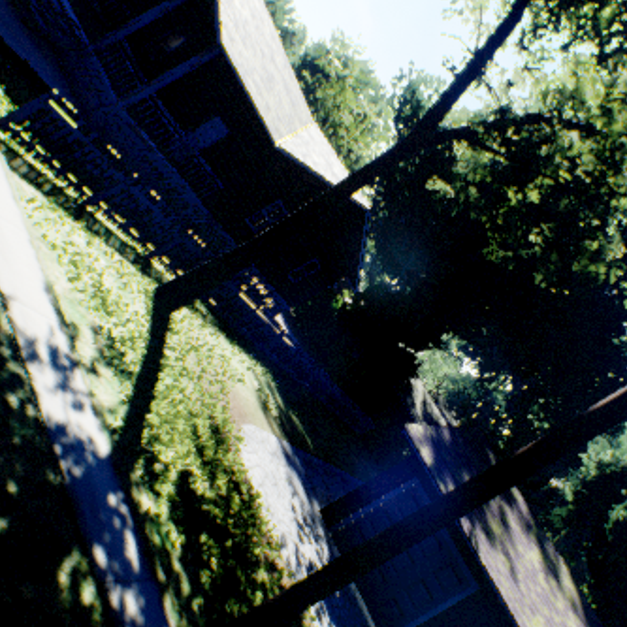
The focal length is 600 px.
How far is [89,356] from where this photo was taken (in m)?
9.93

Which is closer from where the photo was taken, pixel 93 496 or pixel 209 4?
pixel 93 496

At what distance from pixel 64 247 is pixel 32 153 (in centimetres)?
262

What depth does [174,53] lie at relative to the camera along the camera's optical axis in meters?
26.0

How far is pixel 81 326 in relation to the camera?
407 inches

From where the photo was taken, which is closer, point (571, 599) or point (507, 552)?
point (507, 552)

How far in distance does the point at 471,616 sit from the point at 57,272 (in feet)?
42.5

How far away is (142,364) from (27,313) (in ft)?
10.4

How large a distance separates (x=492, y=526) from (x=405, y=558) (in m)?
2.68

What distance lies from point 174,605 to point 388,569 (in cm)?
1020

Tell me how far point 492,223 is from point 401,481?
25.4 feet

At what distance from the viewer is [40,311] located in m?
9.15

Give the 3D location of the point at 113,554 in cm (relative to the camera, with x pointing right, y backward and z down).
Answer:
(-226, -716, 281)

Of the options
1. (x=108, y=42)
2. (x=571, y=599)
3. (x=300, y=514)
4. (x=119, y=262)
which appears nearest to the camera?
(x=119, y=262)

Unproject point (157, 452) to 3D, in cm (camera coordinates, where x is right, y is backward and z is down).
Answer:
(-246, -1005, 229)

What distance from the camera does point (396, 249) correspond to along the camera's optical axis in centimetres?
3989

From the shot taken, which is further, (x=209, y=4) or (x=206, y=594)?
(x=209, y=4)

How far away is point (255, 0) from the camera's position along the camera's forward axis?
22.2m

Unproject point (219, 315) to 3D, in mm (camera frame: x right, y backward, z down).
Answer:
(-2886, -20062, 144)

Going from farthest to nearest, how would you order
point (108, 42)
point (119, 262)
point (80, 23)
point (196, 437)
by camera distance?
point (80, 23)
point (108, 42)
point (119, 262)
point (196, 437)

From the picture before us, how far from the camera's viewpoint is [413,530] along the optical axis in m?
4.33

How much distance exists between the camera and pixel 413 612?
51.6ft

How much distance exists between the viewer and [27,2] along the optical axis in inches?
746
